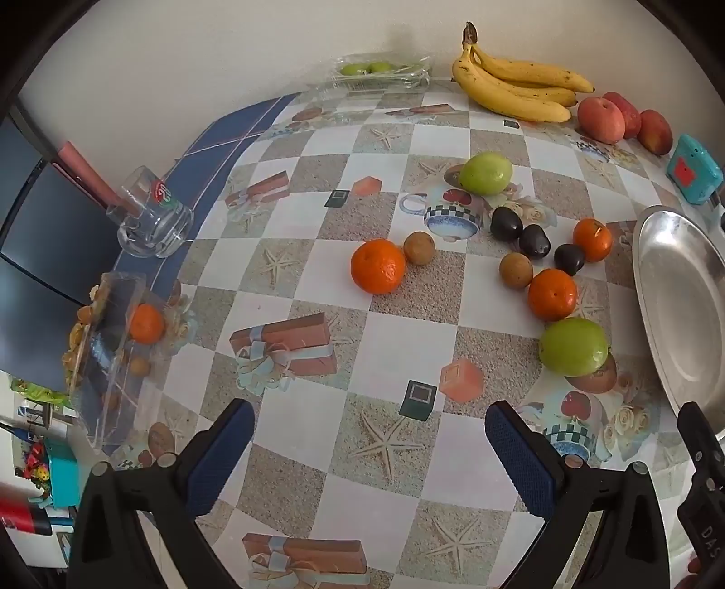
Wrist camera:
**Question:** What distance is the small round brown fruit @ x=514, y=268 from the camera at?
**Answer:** The range from the camera to the small round brown fruit @ x=514, y=268 is 174 mm.

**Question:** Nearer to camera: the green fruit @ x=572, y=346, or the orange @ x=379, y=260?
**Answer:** Between the orange @ x=379, y=260 and the green fruit @ x=572, y=346, the nearer to the camera turns out to be the green fruit.

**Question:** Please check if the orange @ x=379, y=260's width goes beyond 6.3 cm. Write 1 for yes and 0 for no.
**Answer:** 0

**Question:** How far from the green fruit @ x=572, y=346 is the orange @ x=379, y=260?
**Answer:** The actual distance between the orange @ x=379, y=260 and the green fruit @ x=572, y=346 is close to 141 mm.

